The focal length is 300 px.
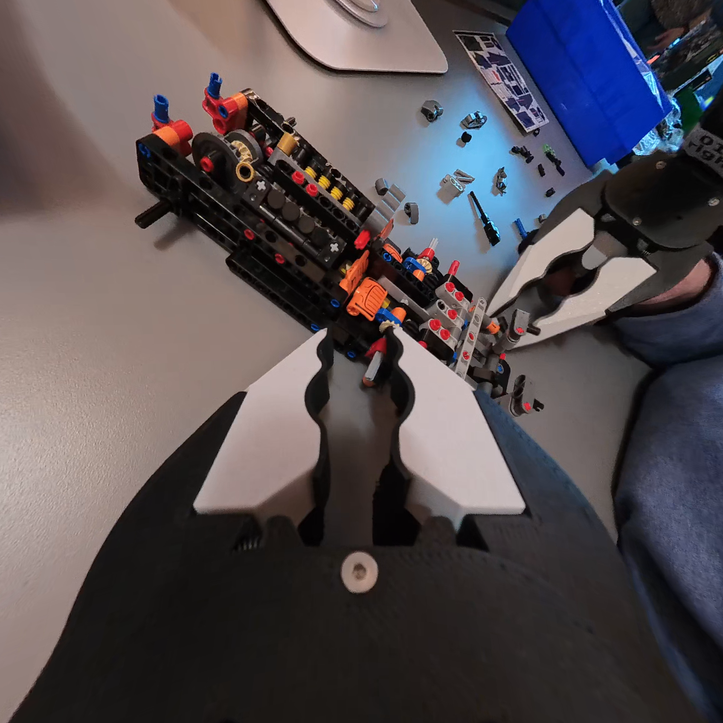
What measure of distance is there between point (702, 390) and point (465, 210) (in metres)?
0.296

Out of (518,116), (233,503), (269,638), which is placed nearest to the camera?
(269,638)

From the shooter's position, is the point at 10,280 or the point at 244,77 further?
the point at 244,77

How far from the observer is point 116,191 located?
133 millimetres

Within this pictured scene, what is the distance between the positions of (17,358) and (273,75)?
0.223m

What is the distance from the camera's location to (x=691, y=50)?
1287mm

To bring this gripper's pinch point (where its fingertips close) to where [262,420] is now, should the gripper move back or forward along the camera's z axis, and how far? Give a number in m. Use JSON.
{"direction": "back", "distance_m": 0.068}

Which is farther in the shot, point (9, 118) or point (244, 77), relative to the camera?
point (244, 77)

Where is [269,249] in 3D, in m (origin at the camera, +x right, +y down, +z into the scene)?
(-0.042, -0.051, 0.139)

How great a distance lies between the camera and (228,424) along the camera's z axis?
3.23 inches

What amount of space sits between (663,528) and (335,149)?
0.381 meters

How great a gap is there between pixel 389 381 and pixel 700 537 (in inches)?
10.43

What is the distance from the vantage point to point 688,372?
0.333 metres

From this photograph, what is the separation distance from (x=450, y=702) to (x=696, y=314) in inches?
15.64

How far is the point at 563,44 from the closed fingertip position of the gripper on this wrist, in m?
0.650

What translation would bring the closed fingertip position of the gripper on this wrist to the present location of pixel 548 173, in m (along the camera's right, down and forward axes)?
(0.260, -0.246, 0.271)

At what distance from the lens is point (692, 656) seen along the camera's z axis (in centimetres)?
21.3

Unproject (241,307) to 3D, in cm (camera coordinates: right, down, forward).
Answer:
(-5.8, -2.6, 14.7)

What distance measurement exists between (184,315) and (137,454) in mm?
59

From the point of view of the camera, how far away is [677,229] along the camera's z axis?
0.656 feet

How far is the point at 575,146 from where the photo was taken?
52.5 cm

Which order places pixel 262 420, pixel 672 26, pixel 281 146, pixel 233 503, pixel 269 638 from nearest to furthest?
pixel 269 638 → pixel 233 503 → pixel 262 420 → pixel 281 146 → pixel 672 26

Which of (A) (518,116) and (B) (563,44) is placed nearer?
(A) (518,116)

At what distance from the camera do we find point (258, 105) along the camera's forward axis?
0.156 m

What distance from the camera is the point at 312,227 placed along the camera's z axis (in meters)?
0.140

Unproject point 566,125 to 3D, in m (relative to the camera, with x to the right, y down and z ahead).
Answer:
(0.350, -0.402, 0.518)

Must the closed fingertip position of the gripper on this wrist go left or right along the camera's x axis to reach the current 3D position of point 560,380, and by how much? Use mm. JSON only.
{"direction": "right", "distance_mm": 185}
